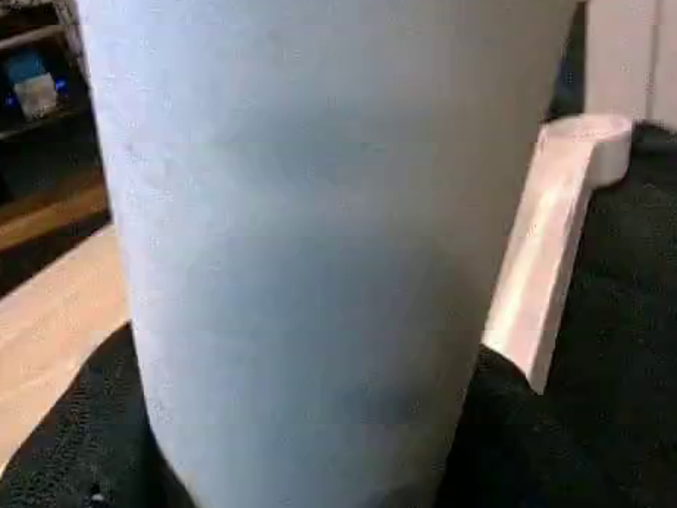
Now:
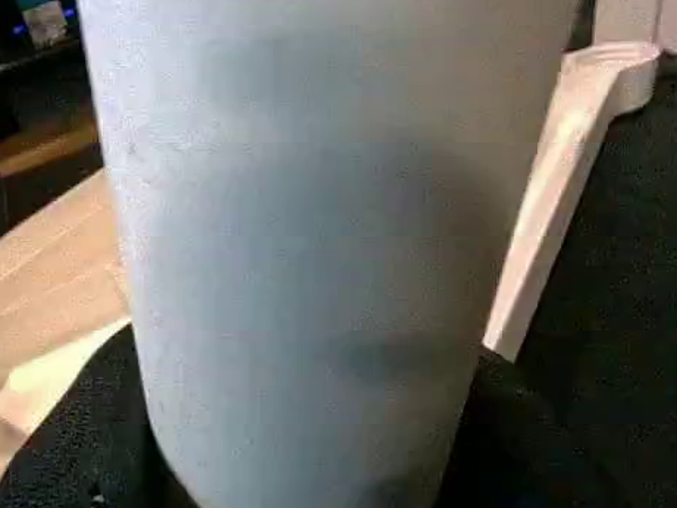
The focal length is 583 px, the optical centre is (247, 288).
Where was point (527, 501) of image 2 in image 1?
on the gripper
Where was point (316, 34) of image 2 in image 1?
moved
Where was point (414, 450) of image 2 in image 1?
on the gripper
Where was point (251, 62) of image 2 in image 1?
moved
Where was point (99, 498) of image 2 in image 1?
on the gripper
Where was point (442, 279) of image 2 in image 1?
on the gripper
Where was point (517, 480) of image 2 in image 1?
on the gripper
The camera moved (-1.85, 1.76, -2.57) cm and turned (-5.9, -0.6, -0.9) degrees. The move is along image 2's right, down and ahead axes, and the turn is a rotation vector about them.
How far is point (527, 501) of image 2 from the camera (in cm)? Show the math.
In image 1: it moves with the camera, so can't triangulate
Depth by eye ~ 6.4 cm
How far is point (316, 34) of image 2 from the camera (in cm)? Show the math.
In image 1: it moved, so can't triangulate
Depth by eye ~ 4.1 cm
